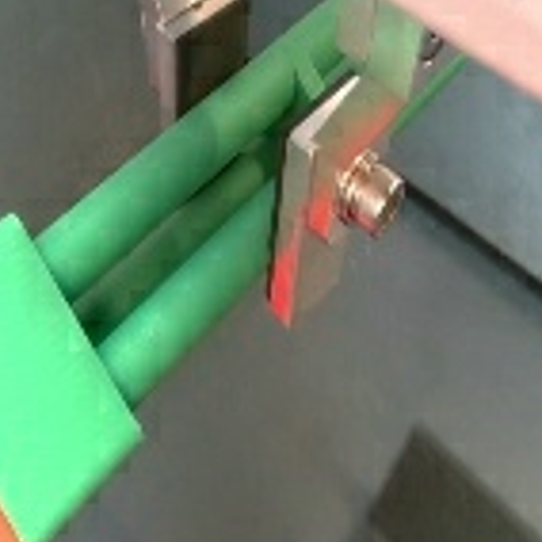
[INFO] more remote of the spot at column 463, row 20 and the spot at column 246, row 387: the spot at column 246, row 387
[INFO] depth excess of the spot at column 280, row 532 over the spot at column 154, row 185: 141 mm
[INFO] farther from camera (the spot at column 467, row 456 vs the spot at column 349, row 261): the spot at column 349, row 261
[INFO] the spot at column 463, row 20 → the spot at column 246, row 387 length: 245 mm
